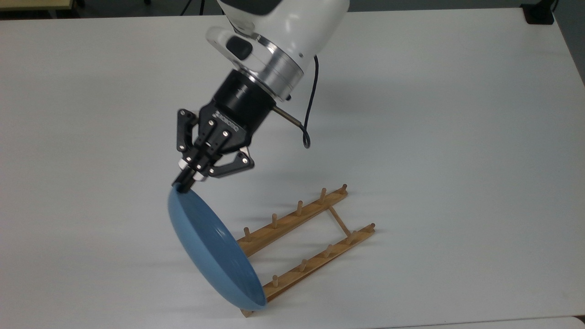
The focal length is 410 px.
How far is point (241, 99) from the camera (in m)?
0.520
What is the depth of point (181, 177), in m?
0.545
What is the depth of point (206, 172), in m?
0.544
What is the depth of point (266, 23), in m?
0.529
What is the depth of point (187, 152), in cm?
55.1
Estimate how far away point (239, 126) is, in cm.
54.1
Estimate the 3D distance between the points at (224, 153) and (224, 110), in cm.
5.7
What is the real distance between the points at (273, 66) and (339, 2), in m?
0.122
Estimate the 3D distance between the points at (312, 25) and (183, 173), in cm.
25.7
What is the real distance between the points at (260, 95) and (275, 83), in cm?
2.5
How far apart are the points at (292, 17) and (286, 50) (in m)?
0.042
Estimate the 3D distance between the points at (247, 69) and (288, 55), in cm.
5.8
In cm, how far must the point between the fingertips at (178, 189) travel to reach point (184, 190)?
1.4
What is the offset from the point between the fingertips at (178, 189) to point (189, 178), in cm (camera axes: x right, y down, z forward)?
1.8, -1.5, -1.0
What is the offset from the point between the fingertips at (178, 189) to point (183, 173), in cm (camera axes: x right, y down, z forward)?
0.9, -2.3, -1.0
